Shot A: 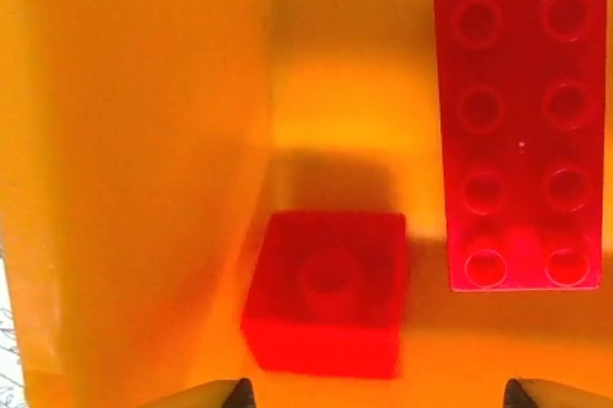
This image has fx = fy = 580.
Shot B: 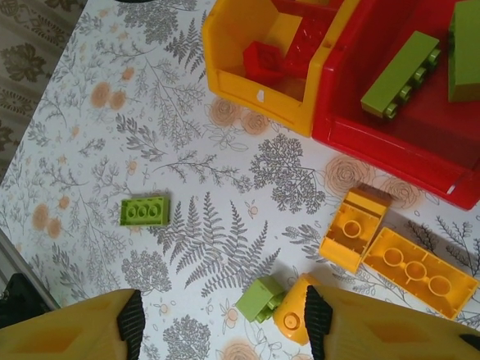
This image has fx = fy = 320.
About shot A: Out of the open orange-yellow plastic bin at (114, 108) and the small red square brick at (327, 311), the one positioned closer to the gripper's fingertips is the small red square brick.
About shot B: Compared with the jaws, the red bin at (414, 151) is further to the right in the image.
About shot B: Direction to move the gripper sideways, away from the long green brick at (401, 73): left.
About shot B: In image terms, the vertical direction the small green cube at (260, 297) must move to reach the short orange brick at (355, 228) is up.
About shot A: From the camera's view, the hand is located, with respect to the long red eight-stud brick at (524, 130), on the left.
